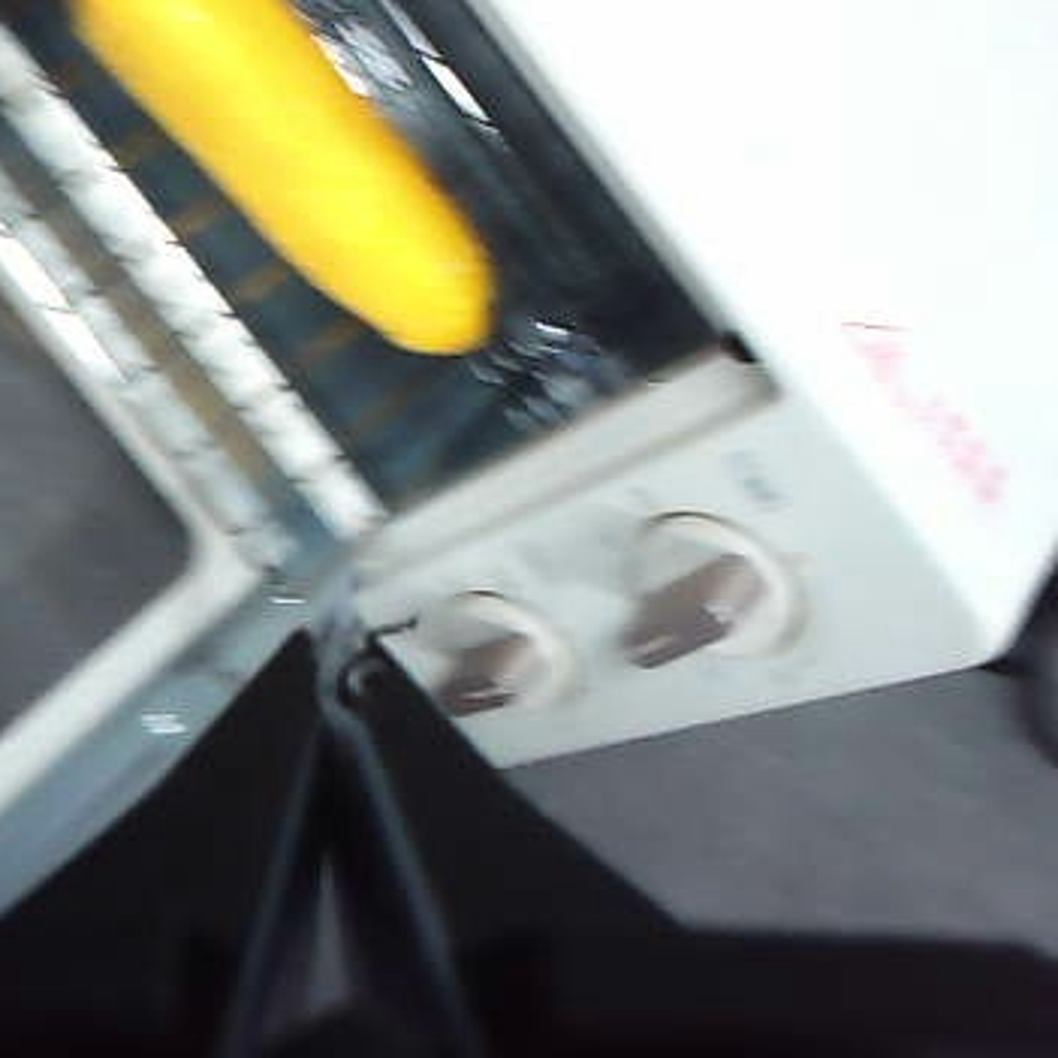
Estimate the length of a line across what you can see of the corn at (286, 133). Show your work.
Real span ≈ 4.2 cm
Opposite edges: (222, 192), (344, 80)
Span in the image = √((344 - 222)² + (192 - 80)²) = 166 px
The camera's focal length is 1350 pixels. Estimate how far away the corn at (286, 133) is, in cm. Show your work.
Distance = focal length × real span / span in the image = 1350 × 4.2 / 166 = 34.2 cm
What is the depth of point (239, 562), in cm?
41.6
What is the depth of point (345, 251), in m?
0.336
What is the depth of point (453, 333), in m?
0.344
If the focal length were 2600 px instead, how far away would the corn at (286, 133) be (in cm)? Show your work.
Distance = focal length × real span / span in the image = 2600 × 4.2 / 166 = 65.8 cm
